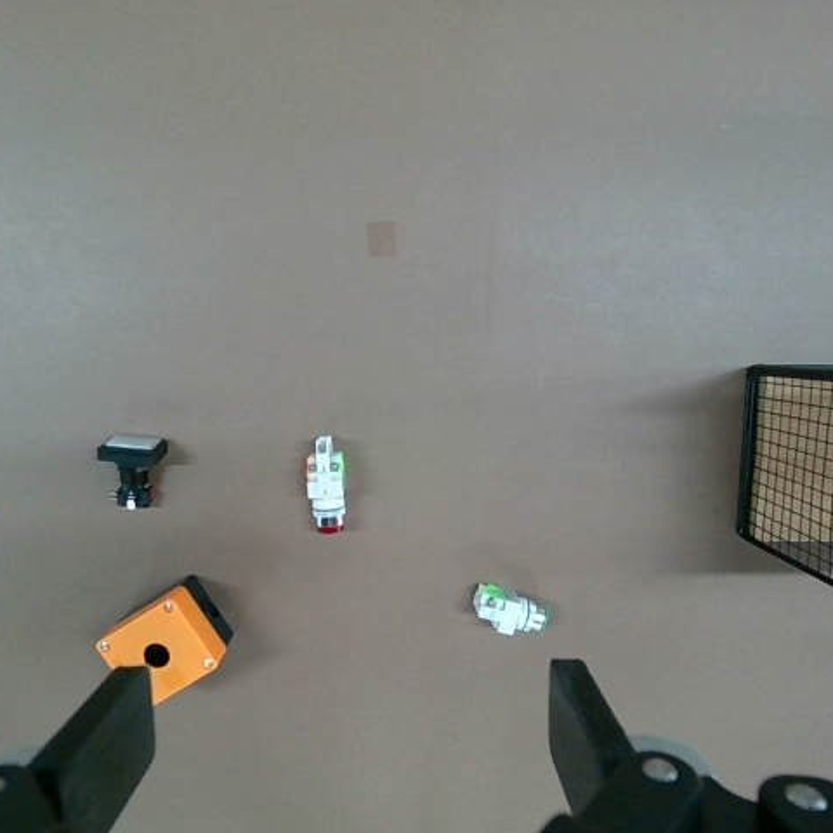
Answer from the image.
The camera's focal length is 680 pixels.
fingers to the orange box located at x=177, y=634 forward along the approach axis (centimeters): 37.4
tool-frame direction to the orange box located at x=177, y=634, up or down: down
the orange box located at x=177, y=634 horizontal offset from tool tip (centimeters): left: 17.1
